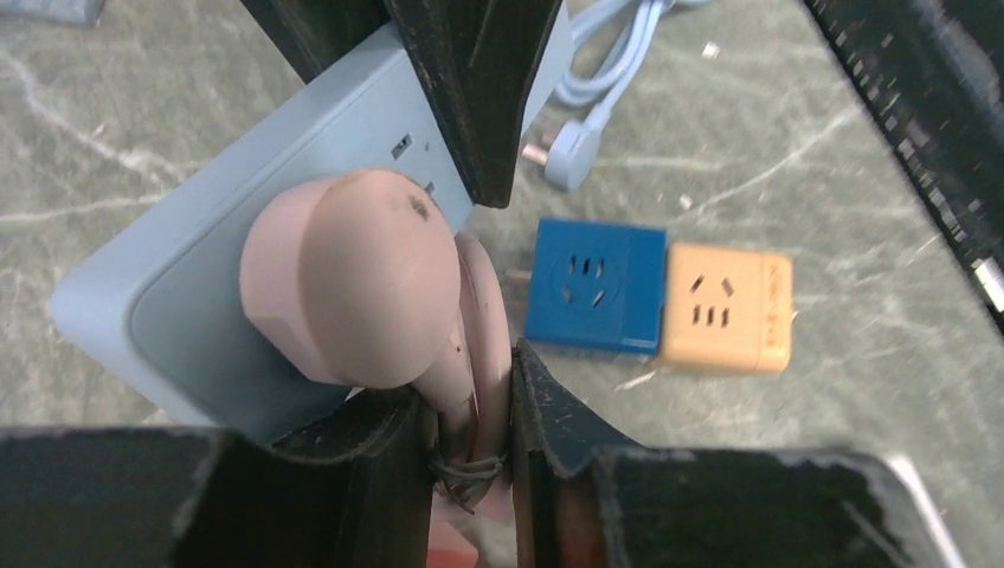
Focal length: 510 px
With fingers that open to 13 centimeters, is the dark blue cube adapter too wide for the gripper to close around it? True or false?
False
width of the tan cube plug less than 10 centimeters? True or false?
True
Does the tan cube plug need moving right or left to be centred horizontally in the frame?
left
